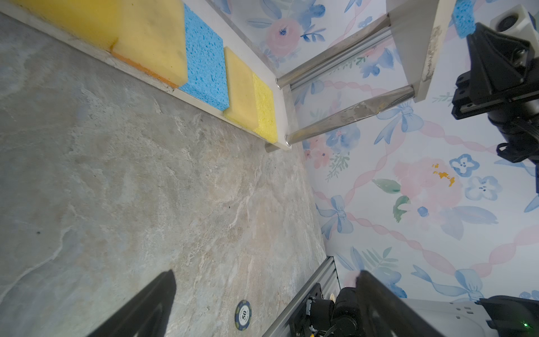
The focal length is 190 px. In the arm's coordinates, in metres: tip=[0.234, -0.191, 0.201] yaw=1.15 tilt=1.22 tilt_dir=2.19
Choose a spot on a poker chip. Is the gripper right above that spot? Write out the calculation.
Poker chip: at (243, 315)
Spot straight below the gripper: (111, 281)
Error right in the image ≈ 0.209 m
Error up in the image ≈ -0.051 m
Image right, in the arm's axes = (cos(yaw), sin(yaw)) = (cos(1.15), sin(1.15)) = (0.408, 0.913)
Image up, in the arm's axes = (-sin(yaw), cos(yaw)) = (-0.913, 0.408)
Move = error right × image right + error up × image up = 0.209 × (0.408, 0.913) + (-0.051) × (-0.913, 0.408) = (0.132, 0.170) m
Target = tip + move = (0.234, -0.191) + (0.132, 0.170) = (0.366, -0.021) m
Distance to move = √(0.132² + 0.170²) = 0.215 m
Lined up (within 0.02 m)? 0.215 ≥ 0.02, so no
